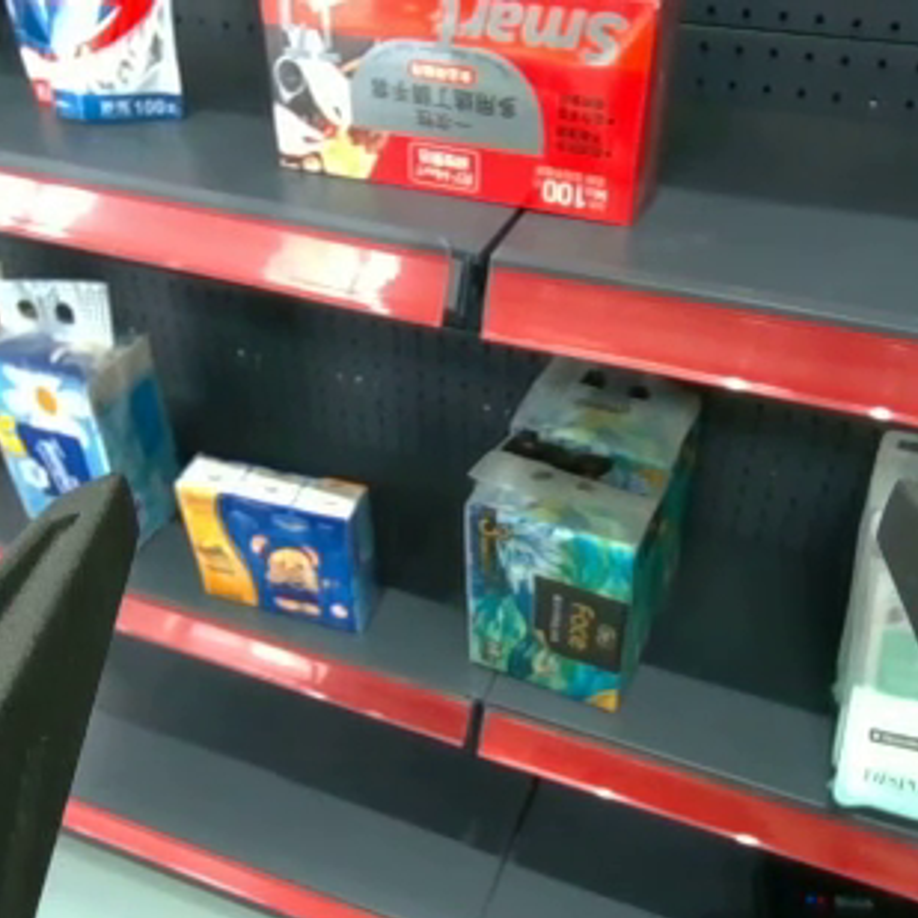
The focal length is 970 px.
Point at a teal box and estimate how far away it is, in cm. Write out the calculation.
Location: (75, 405)
Opposite edges: (3, 456), (164, 415)
Apparent size = √((164 − 3)² + (456 − 415)²) = 166 px
Real size ≈ 15.0 cm
Depth = focal length × real size ÷ apparent size = 970 × 15.0 ÷ 166 = 87.7 cm
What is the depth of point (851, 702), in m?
0.73
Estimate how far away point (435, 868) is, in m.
1.07
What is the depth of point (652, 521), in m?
0.70
